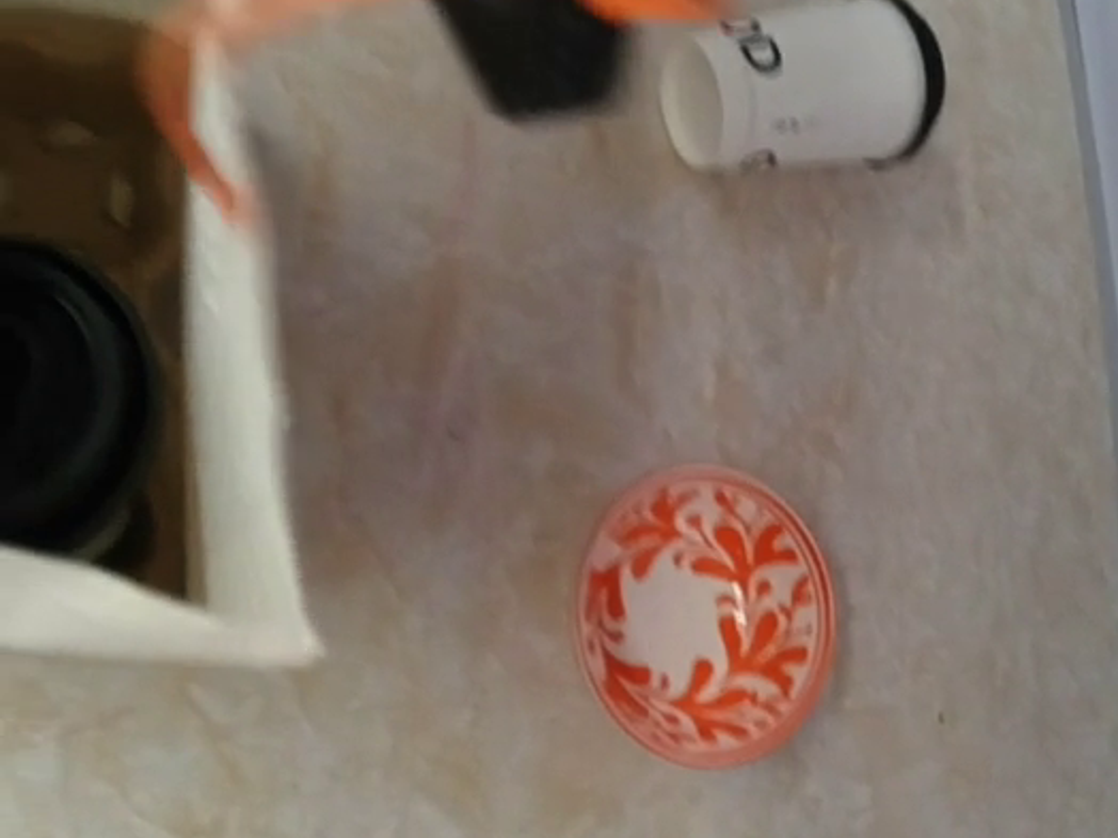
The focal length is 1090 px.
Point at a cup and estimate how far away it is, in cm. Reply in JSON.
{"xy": [826, 82], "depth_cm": 47.7}
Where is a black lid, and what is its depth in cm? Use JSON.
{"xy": [77, 369], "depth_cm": 26.1}
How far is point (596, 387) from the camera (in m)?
0.474
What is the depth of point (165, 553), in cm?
36.2
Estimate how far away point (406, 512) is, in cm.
42.3
